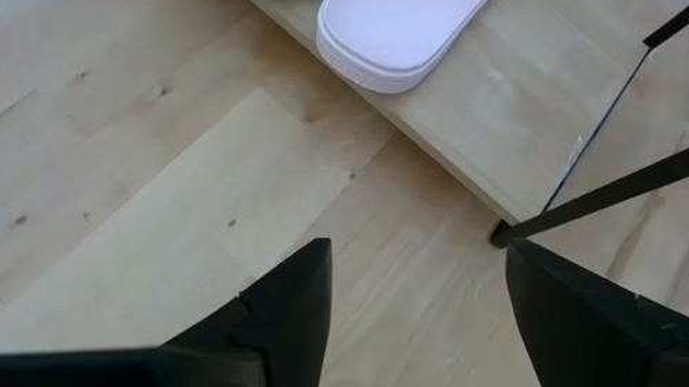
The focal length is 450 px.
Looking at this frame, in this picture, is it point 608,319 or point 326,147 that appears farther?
point 326,147

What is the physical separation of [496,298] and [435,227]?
0.066 meters

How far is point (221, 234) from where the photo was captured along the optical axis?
0.972 feet

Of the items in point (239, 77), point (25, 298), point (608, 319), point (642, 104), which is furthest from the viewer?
point (642, 104)

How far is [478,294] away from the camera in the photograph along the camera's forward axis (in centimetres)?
31.1

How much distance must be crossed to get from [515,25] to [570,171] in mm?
111

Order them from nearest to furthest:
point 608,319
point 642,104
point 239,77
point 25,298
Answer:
point 608,319
point 25,298
point 239,77
point 642,104

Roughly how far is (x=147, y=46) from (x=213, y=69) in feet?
0.154

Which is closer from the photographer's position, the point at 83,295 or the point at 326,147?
the point at 83,295

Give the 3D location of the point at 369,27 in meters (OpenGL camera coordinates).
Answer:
(0.015, 0.100, -0.268)

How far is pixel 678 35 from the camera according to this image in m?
0.414

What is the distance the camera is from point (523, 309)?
9.5 cm

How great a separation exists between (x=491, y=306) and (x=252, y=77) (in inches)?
9.23

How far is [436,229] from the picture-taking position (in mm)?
320

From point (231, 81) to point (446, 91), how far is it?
152 mm

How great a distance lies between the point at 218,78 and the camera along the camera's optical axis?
32.5 centimetres

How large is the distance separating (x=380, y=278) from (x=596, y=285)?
231 mm

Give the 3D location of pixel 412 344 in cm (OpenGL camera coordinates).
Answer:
(4.5, -9.8, -29.6)

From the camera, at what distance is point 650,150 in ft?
1.211

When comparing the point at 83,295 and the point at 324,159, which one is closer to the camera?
the point at 83,295

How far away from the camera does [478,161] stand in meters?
0.280

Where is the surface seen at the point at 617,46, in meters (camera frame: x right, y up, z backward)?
(0.210, 0.113, -0.327)

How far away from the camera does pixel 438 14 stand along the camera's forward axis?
0.925 feet
